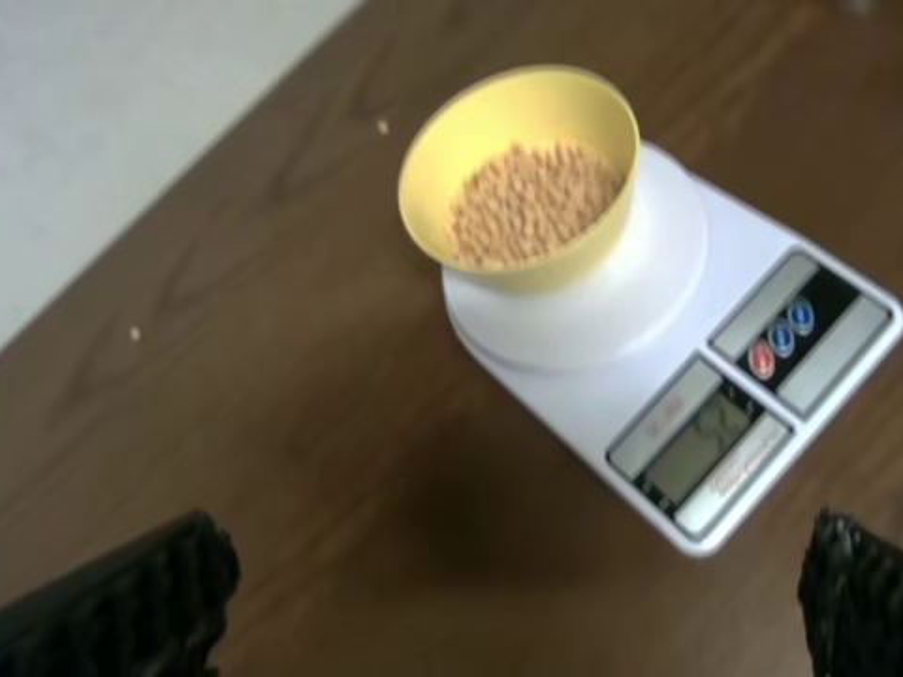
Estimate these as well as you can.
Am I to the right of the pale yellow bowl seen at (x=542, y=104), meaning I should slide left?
No
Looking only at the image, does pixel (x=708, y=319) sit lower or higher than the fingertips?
Higher
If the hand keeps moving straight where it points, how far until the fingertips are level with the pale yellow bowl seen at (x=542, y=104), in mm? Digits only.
269
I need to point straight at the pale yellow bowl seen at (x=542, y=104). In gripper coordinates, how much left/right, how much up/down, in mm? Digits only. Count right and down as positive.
(10, -42)
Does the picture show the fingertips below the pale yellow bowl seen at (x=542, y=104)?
Yes
